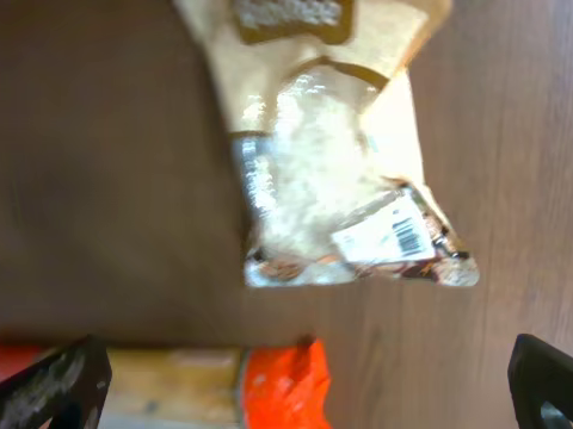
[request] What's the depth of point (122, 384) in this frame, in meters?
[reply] 0.31 meters
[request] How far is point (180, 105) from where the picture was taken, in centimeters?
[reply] 25 centimeters
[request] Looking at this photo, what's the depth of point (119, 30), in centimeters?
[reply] 24 centimeters
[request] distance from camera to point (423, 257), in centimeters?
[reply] 21 centimeters
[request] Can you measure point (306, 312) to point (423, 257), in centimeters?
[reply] 11 centimeters
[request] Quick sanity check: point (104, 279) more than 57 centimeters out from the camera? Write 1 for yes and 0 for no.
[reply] 0
